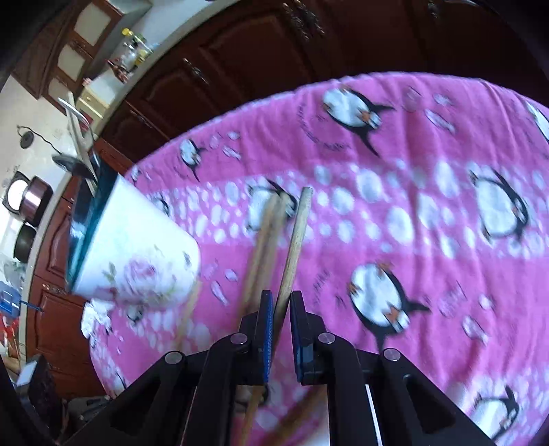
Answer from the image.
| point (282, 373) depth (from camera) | 12.0cm. |
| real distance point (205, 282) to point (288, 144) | 14.2cm. |
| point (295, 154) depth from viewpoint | 16.5cm. |
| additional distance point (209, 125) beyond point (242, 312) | 5.9cm. |
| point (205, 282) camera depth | 18.5cm. |
